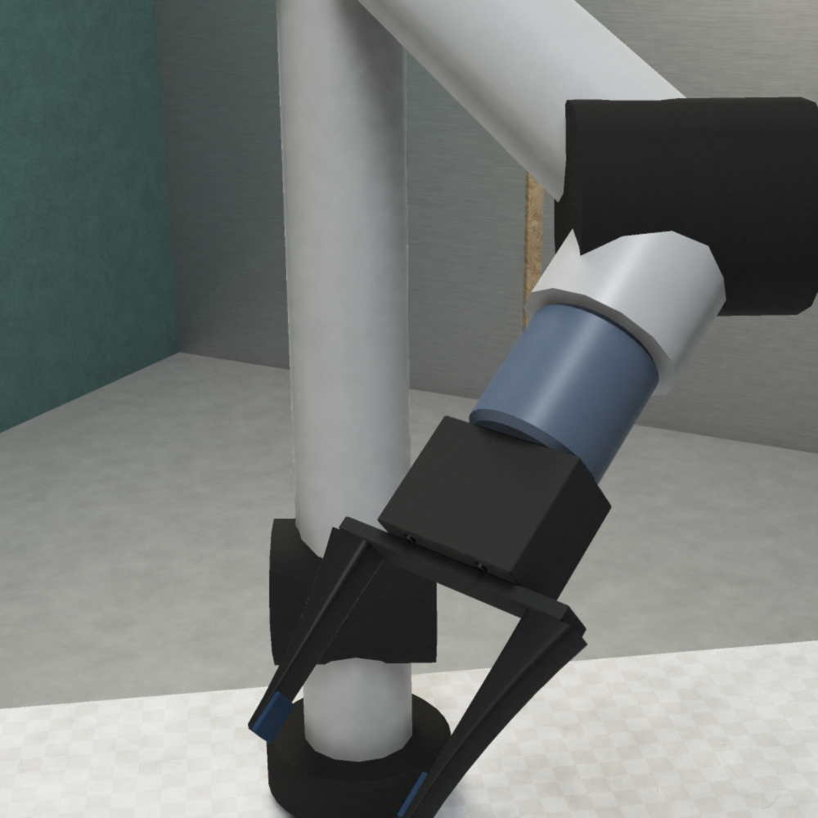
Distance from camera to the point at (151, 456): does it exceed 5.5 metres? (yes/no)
No
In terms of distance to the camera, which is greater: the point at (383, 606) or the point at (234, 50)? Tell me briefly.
The point at (234, 50) is more distant.
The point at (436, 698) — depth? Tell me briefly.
Maybe 0.93 metres.
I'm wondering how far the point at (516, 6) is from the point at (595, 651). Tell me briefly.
1.79 metres
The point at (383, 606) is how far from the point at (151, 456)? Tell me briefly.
~2.41 metres
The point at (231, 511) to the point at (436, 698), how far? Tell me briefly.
The distance is about 1.91 metres.
